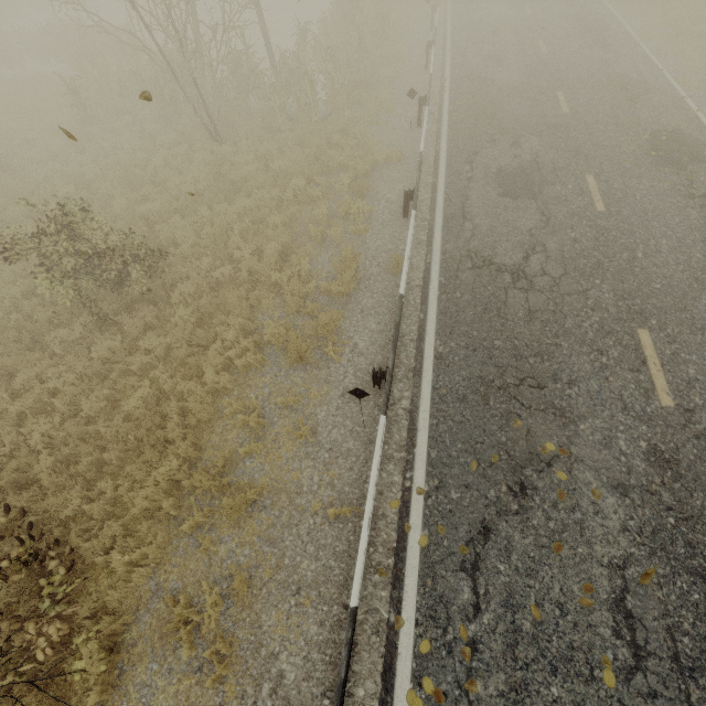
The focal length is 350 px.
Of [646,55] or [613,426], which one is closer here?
[613,426]

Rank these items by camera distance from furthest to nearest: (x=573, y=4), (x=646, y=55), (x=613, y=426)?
1. (x=573, y=4)
2. (x=646, y=55)
3. (x=613, y=426)

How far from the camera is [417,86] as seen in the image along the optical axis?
13766mm

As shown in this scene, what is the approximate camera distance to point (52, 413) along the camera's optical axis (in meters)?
6.62

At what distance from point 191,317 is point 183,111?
35.5ft

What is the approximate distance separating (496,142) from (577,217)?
394 cm

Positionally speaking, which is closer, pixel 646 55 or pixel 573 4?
pixel 646 55

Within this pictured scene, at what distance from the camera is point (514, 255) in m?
7.65

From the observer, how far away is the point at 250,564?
502cm

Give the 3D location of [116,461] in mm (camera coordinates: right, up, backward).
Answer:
(-4090, -1878, -6102)

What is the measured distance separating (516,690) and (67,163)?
60.4ft

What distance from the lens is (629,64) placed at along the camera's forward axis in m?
12.5

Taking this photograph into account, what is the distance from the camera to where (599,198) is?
8398 millimetres

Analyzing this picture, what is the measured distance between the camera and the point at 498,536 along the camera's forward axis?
471 cm

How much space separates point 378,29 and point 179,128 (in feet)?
33.8

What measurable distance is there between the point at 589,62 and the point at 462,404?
15.0m

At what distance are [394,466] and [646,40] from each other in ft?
65.2

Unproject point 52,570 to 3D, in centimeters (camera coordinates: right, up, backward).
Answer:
(-407, -295, -479)

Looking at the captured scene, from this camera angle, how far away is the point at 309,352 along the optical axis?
644 cm

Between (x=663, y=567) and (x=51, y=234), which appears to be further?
(x=51, y=234)

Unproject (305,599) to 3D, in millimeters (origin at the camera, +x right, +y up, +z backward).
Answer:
(-633, -3255, -4660)

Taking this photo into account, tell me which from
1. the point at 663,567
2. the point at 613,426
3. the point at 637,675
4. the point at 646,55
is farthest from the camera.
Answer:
the point at 646,55

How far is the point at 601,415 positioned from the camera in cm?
545
